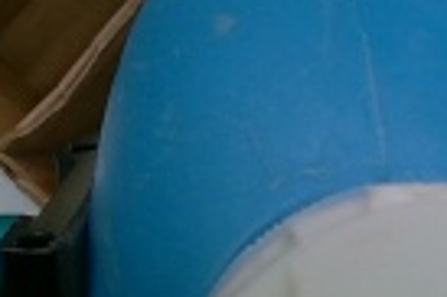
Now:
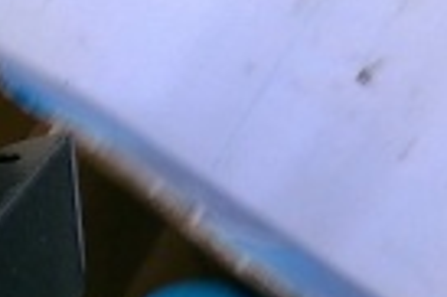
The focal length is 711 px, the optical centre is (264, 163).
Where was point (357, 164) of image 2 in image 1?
hidden
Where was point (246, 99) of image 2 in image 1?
out of view
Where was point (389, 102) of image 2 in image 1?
out of view
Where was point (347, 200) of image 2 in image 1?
hidden
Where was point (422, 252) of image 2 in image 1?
hidden
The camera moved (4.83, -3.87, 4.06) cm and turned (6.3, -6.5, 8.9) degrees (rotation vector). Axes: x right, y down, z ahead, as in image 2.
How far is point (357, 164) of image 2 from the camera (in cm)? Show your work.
Match in image 1: hidden, so can't triangulate
Depth by eye: about 34.2 cm
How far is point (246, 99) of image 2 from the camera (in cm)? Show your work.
Match in image 1: out of view, so can't triangulate
Depth by eye: about 35.5 cm
